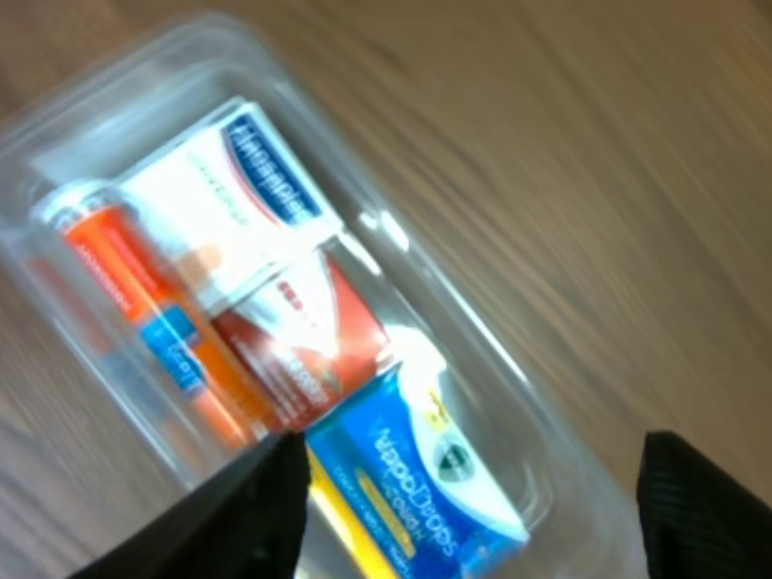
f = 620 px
Question: Which side of the fingers is the container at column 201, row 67 on, and how far over?
a: right by 12 cm
b: left by 12 cm
Answer: b: left by 12 cm

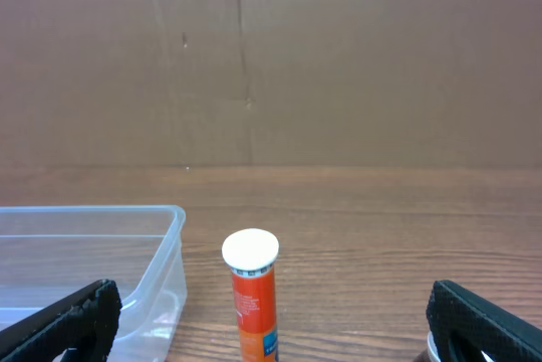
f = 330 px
Question: Which side of the fingers is the container at column 32, row 251 on, and how far over?
a: left by 27 cm
b: right by 27 cm
Answer: a: left by 27 cm

